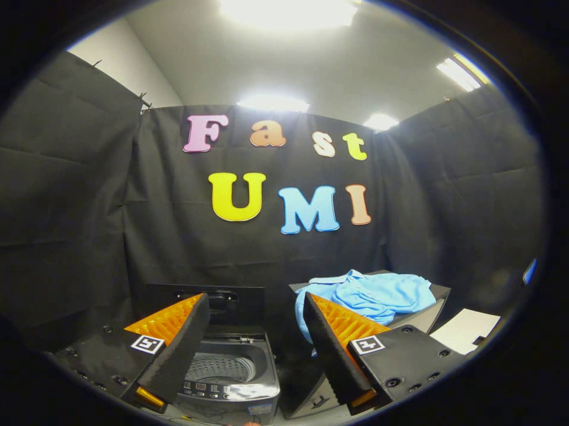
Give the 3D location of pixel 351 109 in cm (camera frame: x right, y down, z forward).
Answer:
(114.6, -191.4, 258.6)

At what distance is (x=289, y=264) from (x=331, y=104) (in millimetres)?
2787

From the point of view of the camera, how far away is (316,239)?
1113mm

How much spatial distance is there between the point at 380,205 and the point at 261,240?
0.890 meters

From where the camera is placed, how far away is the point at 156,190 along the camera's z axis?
838mm

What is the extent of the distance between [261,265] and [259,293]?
0.527 meters

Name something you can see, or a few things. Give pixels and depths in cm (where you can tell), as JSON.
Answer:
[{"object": "dark stand", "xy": [435, 310]}, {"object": "dark grey top-loading washing machine", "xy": [230, 378]}, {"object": "white sheet", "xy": [466, 330]}, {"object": "light blue shirt", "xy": [368, 294], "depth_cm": 34.8}]

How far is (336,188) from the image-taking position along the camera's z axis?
1218mm

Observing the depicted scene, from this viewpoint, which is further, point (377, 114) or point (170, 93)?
point (377, 114)

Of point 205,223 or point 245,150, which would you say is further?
point 245,150

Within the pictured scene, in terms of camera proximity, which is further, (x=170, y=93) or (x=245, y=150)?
(x=170, y=93)

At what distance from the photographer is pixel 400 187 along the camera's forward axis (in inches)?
46.86

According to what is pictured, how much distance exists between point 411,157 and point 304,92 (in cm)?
196.0

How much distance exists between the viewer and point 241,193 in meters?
1.065

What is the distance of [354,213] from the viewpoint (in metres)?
1.209

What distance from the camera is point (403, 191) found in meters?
1.159

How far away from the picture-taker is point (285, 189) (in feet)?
3.707

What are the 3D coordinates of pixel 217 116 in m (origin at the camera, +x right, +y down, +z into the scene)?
(-0.423, -0.758, 1.097)
